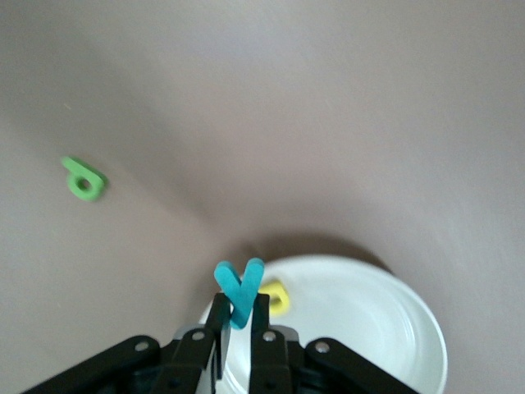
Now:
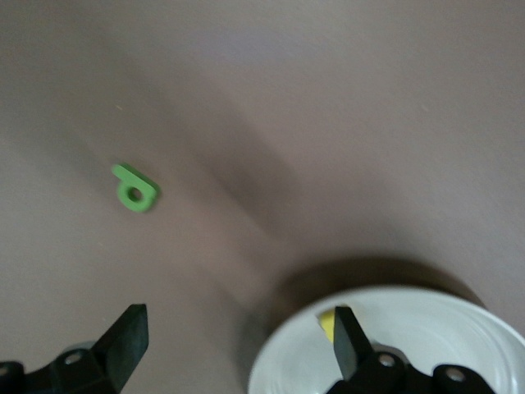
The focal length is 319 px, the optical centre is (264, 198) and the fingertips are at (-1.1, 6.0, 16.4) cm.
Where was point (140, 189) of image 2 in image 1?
[89, 179]
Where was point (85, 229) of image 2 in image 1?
[38, 218]
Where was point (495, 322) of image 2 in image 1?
[405, 291]
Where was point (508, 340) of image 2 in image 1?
[415, 308]
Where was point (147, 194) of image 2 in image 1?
[96, 184]
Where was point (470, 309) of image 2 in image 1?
[386, 280]
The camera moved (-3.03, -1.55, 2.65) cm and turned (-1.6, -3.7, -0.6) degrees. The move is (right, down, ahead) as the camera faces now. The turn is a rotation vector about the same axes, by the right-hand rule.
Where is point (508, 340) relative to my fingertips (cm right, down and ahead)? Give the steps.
In image 1: (415, 308)
Lens distortion: small
Corrected for the turn = (415, 308) rotated by (1.6, 3.7, 0.6) degrees = (438, 303)
Disparity in x = 438 - 508 = -70 px
Pixels from centre = 438 - 264 = 174 px
Depth = (focal length * move right - pixels from centre * move ahead) / disparity = (319 * (-3.03) - 174 * 2.65) / (-70) = (-966.57 - 461.1) / (-70) = -1427.67 / (-70) = 20.4 cm
Right of the camera ~ 15.8 cm
Down from the camera ~ 9.2 cm
Offset = (right, down, depth) - fingertips = (15.8, 9.2, 20.4) - (-1.1, 6.0, 16.4) = (16.9, 3.2, 4.0) cm
If I closed now, would that point be between the fingertips? no
